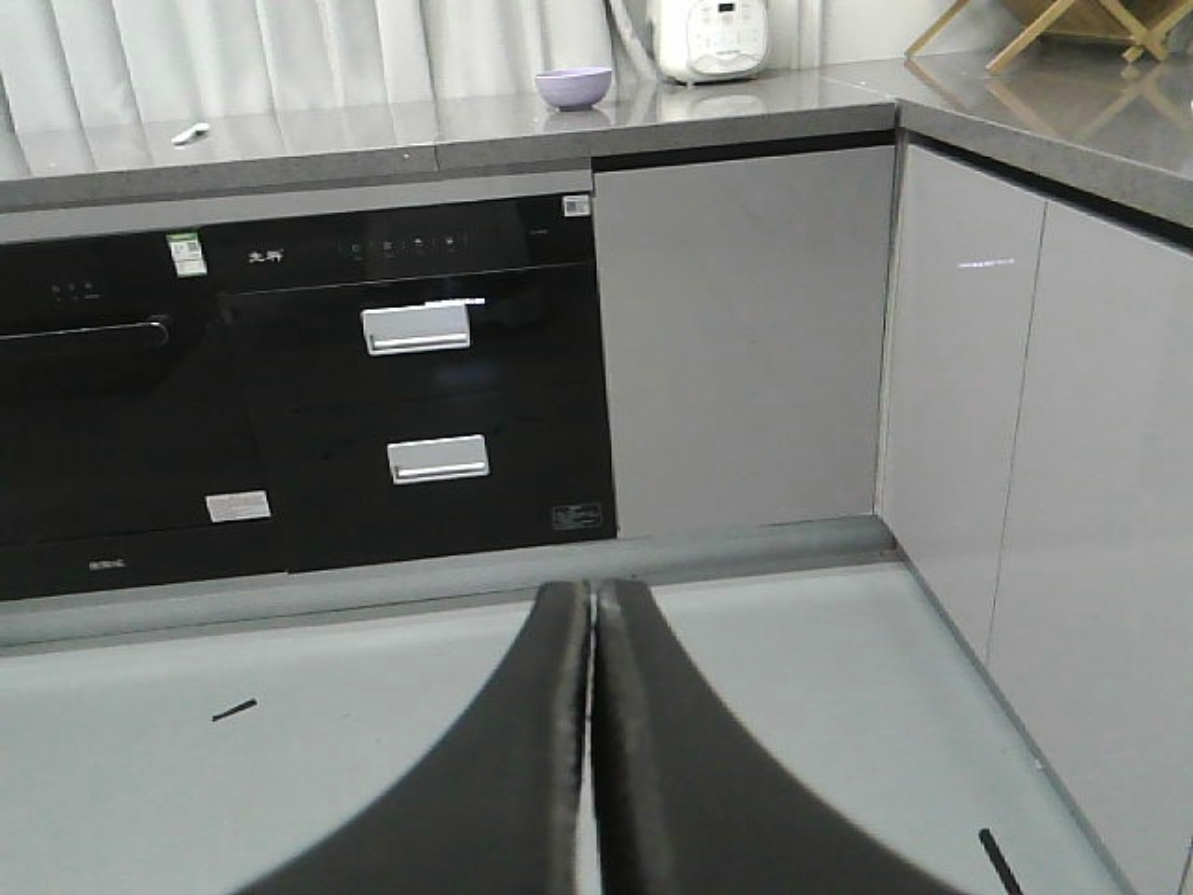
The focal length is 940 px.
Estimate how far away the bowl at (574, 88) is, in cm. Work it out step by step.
Real size ≈ 11.4 cm
Opposite edges: (537, 88), (606, 88)
Size in the image = 606 - 537 = 69 px
Depth = focal length * real size / size in the image = 940 * 11.4 / 69 = 155.3 cm
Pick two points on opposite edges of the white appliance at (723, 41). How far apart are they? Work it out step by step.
Real size ≈ 23.3 cm
Opposite edges: (653, 41), (768, 41)
Size in the image = 768 - 653 = 115 px
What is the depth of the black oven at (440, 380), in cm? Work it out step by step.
Real size ≈ 58.0 cm
Opposite edges: (246, 399), (603, 365)
Size in the image = sqrt((603 - 246)^2 + (399 - 365)^2) = 359 px
Depth = focal length * real size / size in the image = 940 * 58.0 / 359 = 151.9 cm
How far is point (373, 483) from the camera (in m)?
1.611
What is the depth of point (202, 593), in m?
1.690
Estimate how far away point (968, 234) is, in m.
1.217
